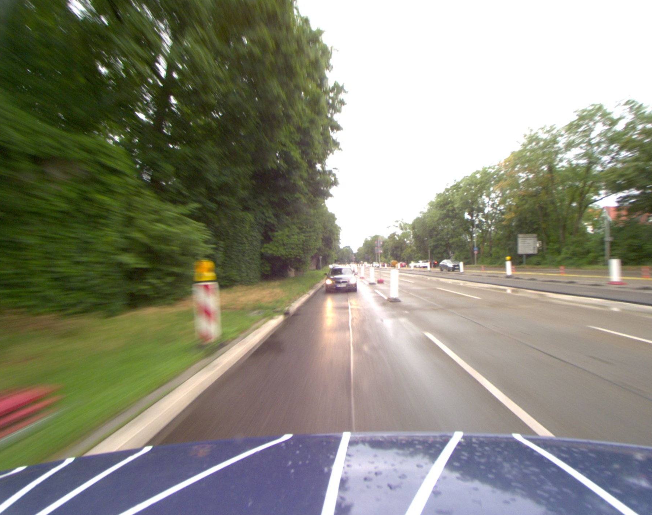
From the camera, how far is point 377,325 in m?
8.43

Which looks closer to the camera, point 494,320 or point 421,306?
point 494,320

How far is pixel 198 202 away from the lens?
45.4 feet

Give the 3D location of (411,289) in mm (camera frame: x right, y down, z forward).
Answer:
(4902, 1823, 18354)

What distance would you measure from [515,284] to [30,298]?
20.8 m

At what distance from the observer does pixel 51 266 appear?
8.43m

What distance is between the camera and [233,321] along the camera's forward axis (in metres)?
8.91

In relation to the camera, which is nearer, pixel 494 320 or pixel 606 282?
pixel 494 320

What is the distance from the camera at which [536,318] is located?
829 centimetres

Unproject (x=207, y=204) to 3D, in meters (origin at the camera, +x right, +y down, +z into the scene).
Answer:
(-4.81, -2.15, 14.10)

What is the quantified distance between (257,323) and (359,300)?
6441mm

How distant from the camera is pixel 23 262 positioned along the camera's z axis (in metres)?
8.10

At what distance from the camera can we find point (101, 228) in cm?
875

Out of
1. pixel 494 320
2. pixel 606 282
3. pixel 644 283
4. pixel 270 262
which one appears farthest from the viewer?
pixel 270 262

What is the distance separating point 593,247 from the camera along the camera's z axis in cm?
3055

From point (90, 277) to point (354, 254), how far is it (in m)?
55.4

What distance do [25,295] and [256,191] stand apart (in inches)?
628

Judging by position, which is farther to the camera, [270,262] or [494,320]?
[270,262]

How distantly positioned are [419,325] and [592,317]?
175 inches

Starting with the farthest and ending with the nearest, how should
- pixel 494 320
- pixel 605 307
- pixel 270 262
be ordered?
pixel 270 262, pixel 605 307, pixel 494 320

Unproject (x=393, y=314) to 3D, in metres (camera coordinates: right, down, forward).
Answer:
(2.14, 1.78, 10.20)

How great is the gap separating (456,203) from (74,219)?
177 feet

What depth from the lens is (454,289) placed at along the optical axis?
17.2m
